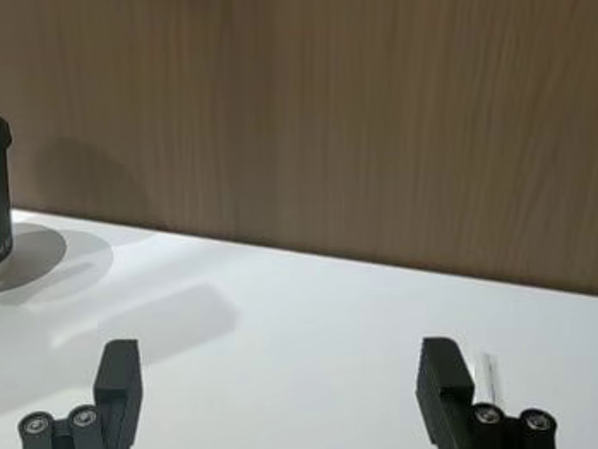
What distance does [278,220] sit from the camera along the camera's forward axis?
0.458 m

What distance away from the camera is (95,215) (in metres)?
0.494

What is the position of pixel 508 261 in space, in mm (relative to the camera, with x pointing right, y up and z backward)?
(129, -23, -432)

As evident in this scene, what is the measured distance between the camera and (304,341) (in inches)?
14.84

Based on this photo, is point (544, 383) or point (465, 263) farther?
point (465, 263)

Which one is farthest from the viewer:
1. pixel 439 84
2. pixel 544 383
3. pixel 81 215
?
pixel 81 215

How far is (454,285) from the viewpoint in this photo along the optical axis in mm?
430

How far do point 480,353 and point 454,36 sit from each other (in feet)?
0.567

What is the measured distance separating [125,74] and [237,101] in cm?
7.8

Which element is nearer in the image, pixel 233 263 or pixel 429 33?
pixel 429 33

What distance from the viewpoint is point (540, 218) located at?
1.358 ft

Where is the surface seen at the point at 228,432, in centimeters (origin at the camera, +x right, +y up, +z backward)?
(-3.3, -9.8, -31.6)

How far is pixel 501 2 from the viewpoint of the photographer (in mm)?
361

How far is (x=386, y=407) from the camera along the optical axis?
33.6 centimetres

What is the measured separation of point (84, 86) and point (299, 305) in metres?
0.206

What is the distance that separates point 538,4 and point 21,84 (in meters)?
0.333

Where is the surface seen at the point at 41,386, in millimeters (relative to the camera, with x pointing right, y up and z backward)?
(-132, -83, -336)

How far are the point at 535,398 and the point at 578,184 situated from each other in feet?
0.422

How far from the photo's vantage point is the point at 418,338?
384mm

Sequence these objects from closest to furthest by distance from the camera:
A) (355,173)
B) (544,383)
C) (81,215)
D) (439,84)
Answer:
(544,383) < (439,84) < (355,173) < (81,215)

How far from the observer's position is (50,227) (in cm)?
48.2

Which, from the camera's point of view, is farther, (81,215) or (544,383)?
(81,215)

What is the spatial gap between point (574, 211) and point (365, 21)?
164 millimetres
